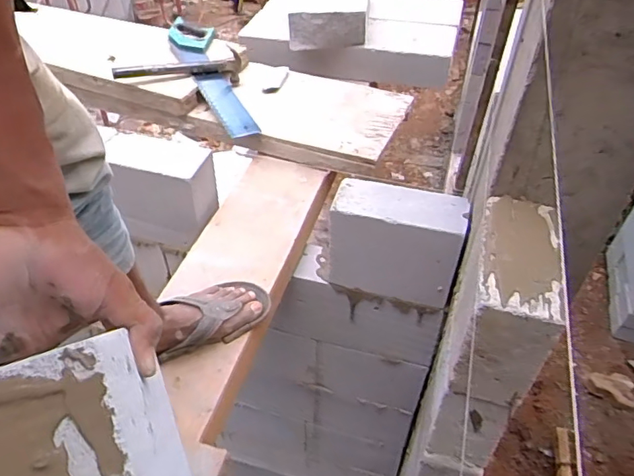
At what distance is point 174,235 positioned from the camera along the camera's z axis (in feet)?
3.399

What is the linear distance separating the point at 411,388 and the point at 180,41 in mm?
1028

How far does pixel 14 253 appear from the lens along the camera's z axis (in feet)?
0.946

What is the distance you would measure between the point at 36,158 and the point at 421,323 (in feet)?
2.720

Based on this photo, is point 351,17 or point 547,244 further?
point 351,17

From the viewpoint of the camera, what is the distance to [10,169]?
291mm

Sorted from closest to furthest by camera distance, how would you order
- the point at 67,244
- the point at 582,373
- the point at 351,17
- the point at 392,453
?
1. the point at 67,244
2. the point at 351,17
3. the point at 392,453
4. the point at 582,373

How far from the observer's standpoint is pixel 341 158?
3.607ft

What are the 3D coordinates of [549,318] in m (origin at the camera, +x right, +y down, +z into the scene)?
(0.257, 0.089, 0.561)

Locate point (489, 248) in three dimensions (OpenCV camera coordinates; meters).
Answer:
(0.213, 0.013, 0.628)

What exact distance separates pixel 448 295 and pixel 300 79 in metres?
0.721

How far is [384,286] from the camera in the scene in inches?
38.46

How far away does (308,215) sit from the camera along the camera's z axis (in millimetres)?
1073

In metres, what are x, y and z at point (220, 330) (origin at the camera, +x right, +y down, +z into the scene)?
(-0.149, 0.143, 0.806)

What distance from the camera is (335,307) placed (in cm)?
105.7

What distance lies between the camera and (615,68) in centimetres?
58.5

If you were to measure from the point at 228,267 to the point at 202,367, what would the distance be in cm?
21.3

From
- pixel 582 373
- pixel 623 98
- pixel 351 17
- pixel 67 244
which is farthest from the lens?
pixel 582 373

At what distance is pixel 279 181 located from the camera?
112.0 cm

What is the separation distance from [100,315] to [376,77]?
3.953 ft

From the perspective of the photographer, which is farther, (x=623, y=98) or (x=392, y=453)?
(x=392, y=453)

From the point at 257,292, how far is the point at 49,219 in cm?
57.5

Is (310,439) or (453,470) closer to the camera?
(453,470)
